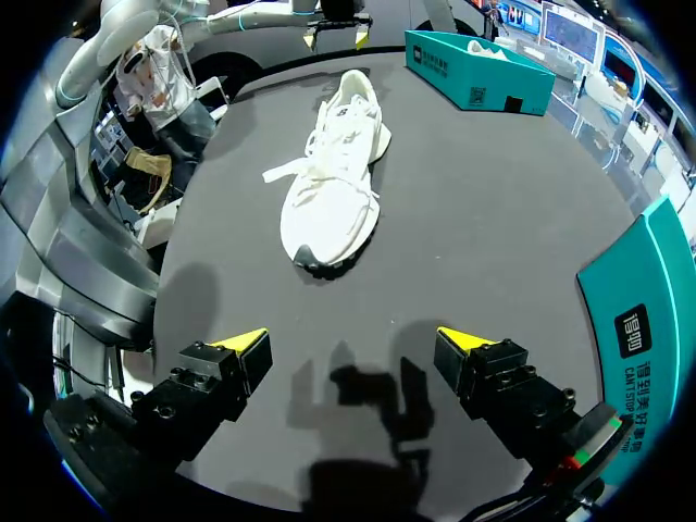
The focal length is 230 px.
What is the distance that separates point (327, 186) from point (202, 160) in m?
0.422

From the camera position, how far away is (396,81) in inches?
19.99

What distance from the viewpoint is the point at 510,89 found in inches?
13.12

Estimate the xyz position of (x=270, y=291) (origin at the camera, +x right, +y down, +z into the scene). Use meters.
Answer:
(-0.095, 0.048, 0.251)

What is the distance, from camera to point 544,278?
0.208 meters

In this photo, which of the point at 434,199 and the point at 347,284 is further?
the point at 434,199

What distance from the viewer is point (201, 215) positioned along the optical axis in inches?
13.26

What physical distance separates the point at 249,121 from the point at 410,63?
517 millimetres

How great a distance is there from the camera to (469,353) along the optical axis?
7.7 cm

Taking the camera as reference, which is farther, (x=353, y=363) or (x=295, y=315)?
(x=295, y=315)

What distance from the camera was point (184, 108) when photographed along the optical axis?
89.5 centimetres

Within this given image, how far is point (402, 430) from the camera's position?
163mm

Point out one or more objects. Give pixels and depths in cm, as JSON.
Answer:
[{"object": "sneaker", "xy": [336, 190], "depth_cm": 22.5}]

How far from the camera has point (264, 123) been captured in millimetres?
465

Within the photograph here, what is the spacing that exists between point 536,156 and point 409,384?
0.445 metres

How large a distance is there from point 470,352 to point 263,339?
0.295 feet

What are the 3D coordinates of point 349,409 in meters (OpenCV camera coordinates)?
(-0.003, 0.150, 0.180)
